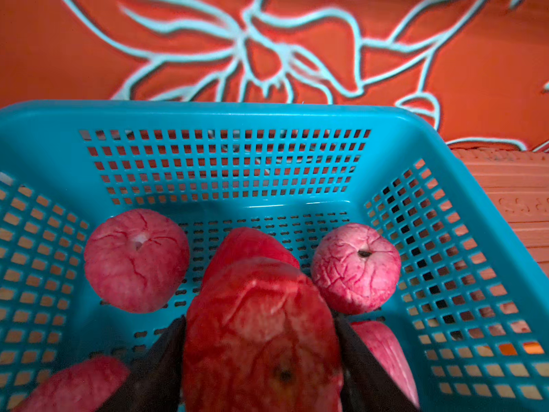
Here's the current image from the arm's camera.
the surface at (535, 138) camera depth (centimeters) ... 31.8
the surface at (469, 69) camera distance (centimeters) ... 22.5
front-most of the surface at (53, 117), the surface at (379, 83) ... surface at (53, 117)
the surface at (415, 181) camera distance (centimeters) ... 22.3
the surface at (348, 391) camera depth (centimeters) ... 8.5
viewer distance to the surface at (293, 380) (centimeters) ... 7.4
